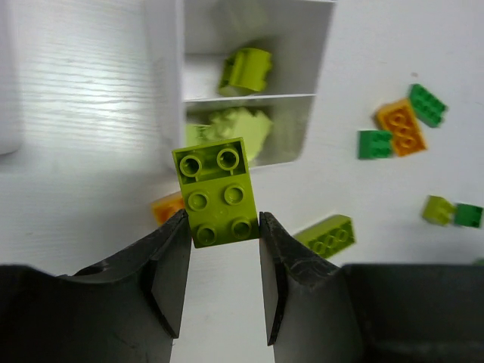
(1) Tell me how long the lime-yellow studded plastic brick at pixel (x=212, y=170) is, end to end. Reply in plain English.
Solution: End to end, the lime-yellow studded plastic brick at pixel (x=212, y=170) spans about 4.7 cm.
(2) Please check if the lime-yellow studded plastic brick at pixel (x=212, y=170)'s width goes beyond 2 cm. True or false?
Solution: True.
(3) I'd like the distance from the camera to the lime-yellow studded plastic brick at pixel (x=212, y=170). Reply in plain English.
Solution: From the lens, the lime-yellow studded plastic brick at pixel (x=212, y=170) is about 13.9 cm away.
(4) Depth to the white container at pixel (x=193, y=34), please. Reply in plain English.
Solution: From the look of it, the white container at pixel (x=193, y=34) is 22.5 cm from the camera.
